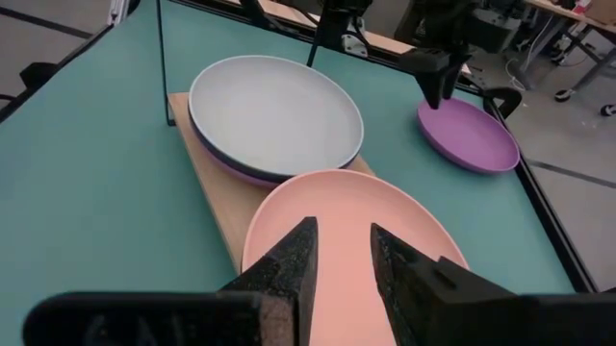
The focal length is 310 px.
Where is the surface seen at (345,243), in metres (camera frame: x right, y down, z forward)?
(0.032, 0.063, 0.283)

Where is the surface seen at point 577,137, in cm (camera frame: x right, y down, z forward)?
(223.5, -30.4, 257.4)

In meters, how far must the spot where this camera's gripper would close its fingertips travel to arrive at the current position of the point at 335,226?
0.175

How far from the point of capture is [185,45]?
509 millimetres

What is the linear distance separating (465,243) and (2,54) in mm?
2152

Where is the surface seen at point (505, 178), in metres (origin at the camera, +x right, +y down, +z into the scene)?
(0.329, 0.007, 0.520)

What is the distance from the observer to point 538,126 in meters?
2.507

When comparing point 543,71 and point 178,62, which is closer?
point 178,62

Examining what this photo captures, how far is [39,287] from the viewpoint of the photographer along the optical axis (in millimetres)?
251

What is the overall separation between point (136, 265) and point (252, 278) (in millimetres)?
269

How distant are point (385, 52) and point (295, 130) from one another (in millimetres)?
426

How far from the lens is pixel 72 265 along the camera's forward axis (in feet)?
0.876

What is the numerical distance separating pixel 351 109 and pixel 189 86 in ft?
0.800

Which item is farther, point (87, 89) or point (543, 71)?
point (543, 71)

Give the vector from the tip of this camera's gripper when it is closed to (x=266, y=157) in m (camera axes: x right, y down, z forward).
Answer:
(-0.056, -0.036, 0.214)

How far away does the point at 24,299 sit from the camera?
0.798 feet

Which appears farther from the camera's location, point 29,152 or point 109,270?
point 29,152

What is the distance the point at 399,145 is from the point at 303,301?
453 mm

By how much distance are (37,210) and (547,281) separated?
0.585m

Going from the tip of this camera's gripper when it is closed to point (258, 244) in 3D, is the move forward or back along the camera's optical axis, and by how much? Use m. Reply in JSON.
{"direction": "forward", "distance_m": 0.110}

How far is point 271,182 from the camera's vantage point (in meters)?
0.296

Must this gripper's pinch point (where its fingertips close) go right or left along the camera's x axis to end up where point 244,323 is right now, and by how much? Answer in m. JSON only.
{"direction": "left", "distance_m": 0.018}

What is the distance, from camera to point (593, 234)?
5.928 feet

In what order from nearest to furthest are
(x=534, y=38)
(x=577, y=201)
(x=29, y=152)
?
(x=29, y=152), (x=577, y=201), (x=534, y=38)

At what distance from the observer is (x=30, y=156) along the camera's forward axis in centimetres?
31.9

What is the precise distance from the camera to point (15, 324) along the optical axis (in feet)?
0.762

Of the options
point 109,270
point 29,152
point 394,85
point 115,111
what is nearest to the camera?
point 109,270
